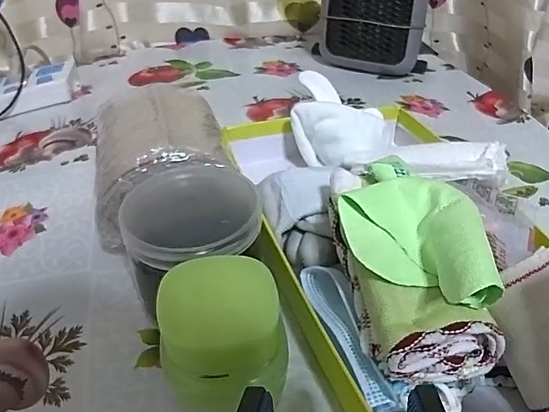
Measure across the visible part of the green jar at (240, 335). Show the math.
Actual size ~ 4.6 cm
Edges: (161, 343), (285, 331)
Size in pixels = sqrt((285 - 161)**2 + (343 - 331)**2) = 125 px
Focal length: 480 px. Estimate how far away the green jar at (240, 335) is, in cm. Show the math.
Distance from the camera = focal length * actual size / size in pixels = 480 * 4.6 / 125 = 17.7 cm
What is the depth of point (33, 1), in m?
0.437
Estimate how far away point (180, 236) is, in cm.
20.3
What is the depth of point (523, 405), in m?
0.217
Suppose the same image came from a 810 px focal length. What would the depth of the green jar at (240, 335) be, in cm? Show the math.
Distance from the camera = focal length * actual size / size in pixels = 810 * 4.6 / 125 = 29.8 cm
